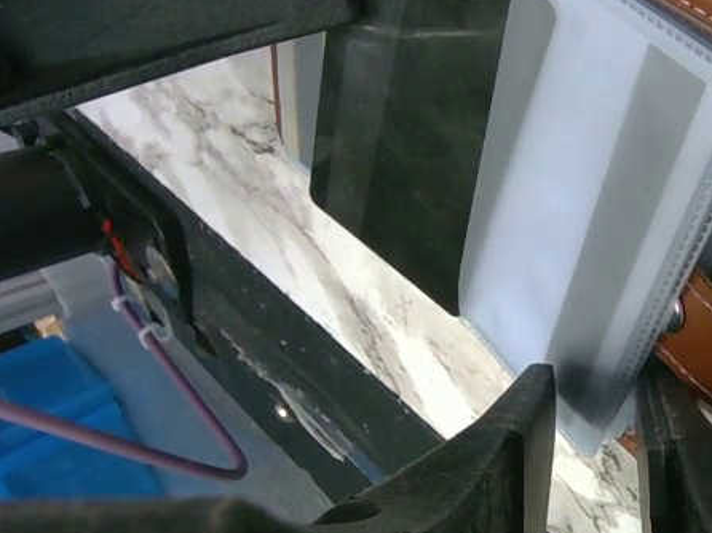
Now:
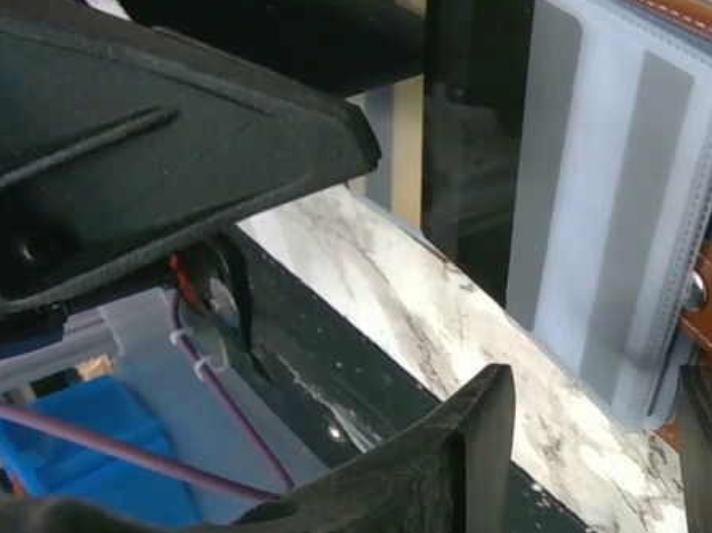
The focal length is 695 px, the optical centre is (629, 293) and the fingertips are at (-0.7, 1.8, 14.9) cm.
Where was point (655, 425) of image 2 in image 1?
[615, 433]
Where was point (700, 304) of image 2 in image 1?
[675, 327]
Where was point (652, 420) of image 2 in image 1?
[612, 429]
